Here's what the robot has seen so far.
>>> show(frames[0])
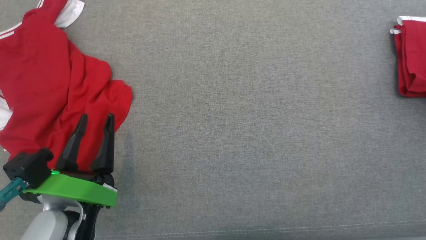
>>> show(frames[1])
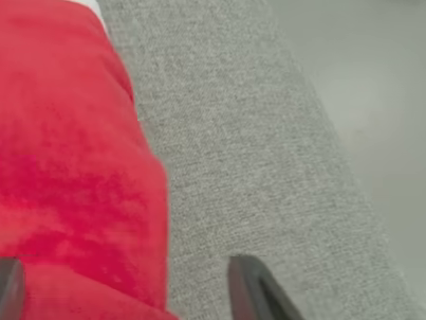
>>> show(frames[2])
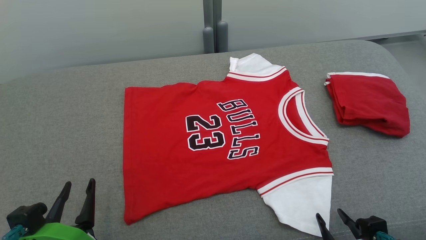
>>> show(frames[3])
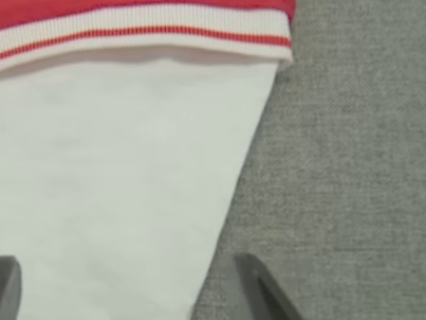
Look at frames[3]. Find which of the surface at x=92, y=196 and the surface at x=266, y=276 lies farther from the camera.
The surface at x=92, y=196.

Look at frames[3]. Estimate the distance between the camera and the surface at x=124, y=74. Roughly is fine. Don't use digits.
One hundred forty-eight millimetres.

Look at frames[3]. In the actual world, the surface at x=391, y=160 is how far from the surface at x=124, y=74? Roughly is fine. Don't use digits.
Seventy-three millimetres.

